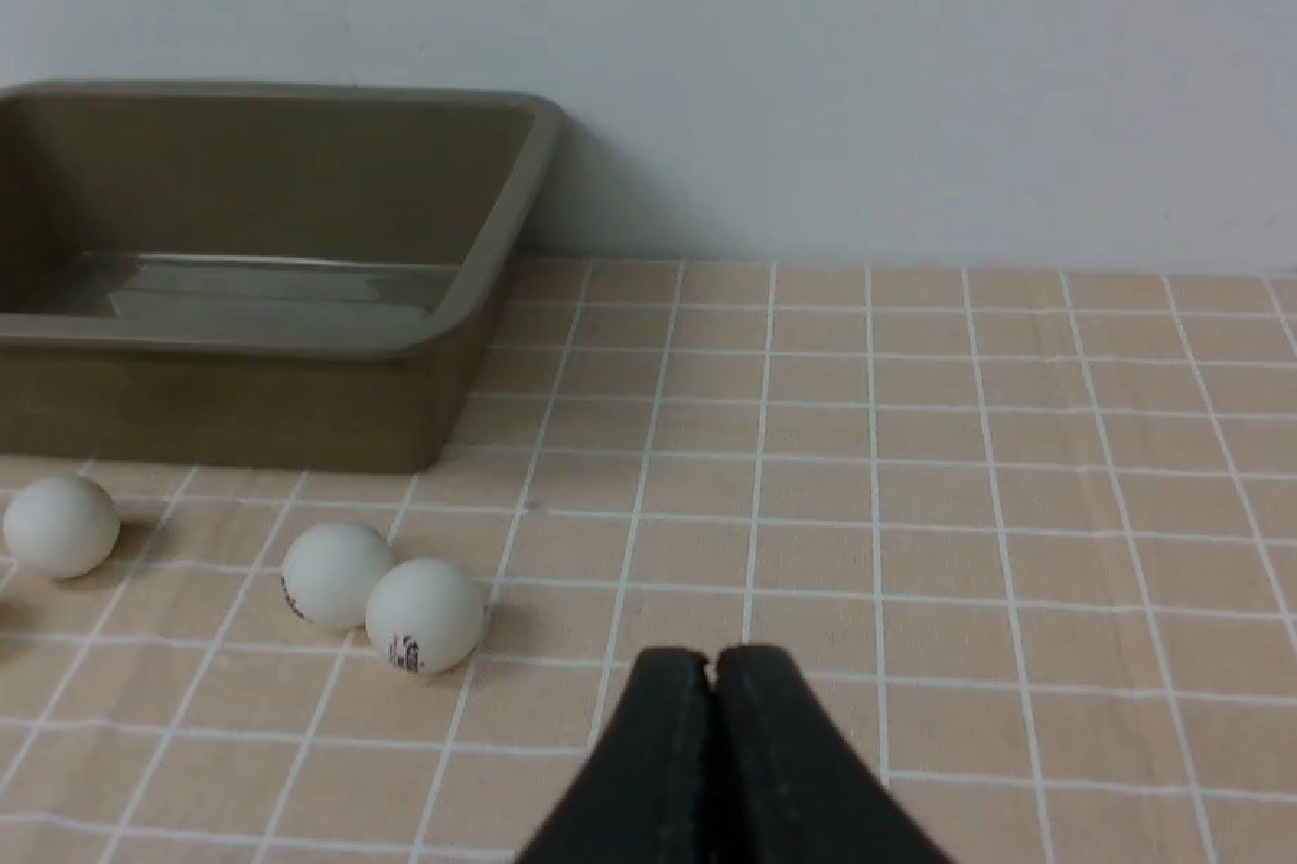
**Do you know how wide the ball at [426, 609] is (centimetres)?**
~3.9 centimetres

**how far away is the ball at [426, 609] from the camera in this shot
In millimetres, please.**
~443 millimetres

